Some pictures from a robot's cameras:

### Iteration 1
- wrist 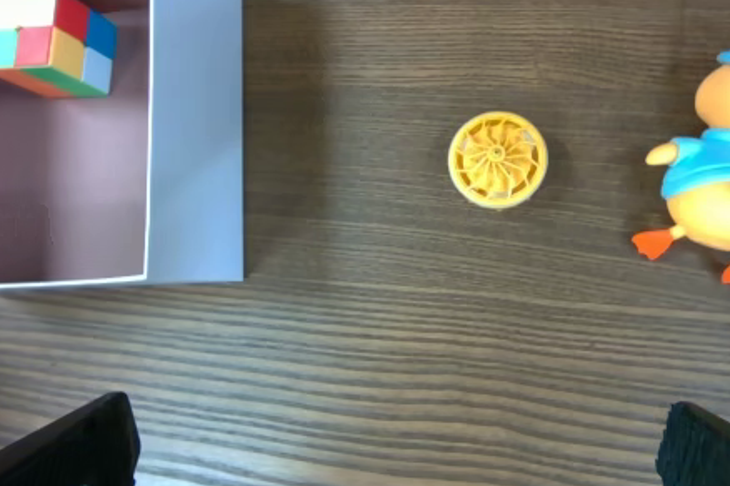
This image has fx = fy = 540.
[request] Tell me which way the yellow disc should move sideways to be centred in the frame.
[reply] left

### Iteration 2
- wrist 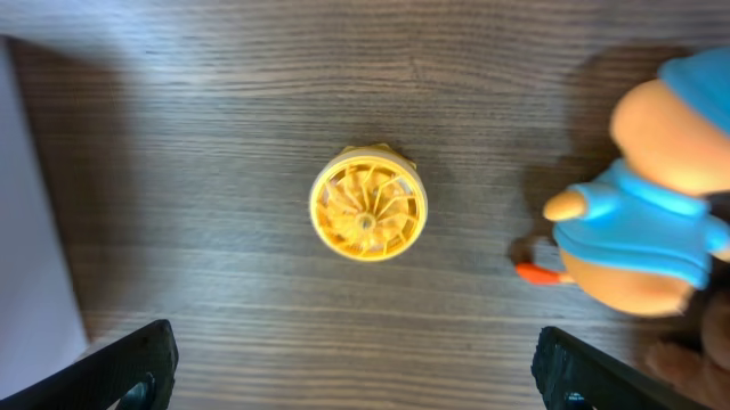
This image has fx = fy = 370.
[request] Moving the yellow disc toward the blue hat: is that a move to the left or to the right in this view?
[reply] right
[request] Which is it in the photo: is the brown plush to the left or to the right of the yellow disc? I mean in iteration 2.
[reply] right
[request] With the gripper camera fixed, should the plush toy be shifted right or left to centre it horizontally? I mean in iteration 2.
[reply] left
